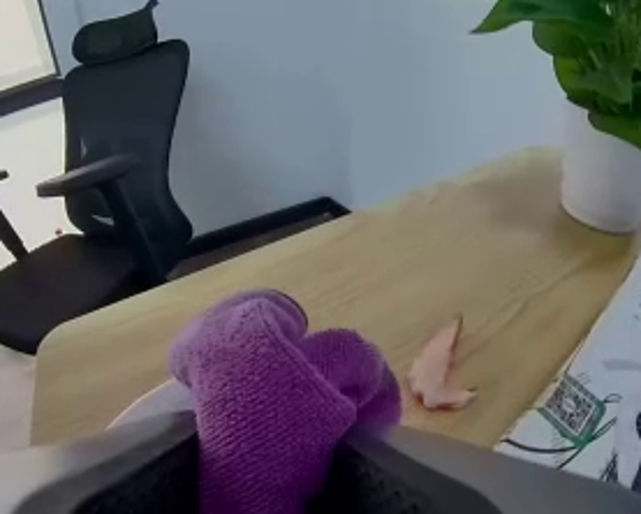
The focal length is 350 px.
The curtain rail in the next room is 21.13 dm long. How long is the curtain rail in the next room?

21.13 dm

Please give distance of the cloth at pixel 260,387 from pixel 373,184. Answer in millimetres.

1515 mm.

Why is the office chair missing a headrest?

It isn't missing one; the chair has a headrest at the top of its back.

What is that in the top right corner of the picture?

A leafy green potted plant

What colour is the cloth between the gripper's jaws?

The cloth is purple.

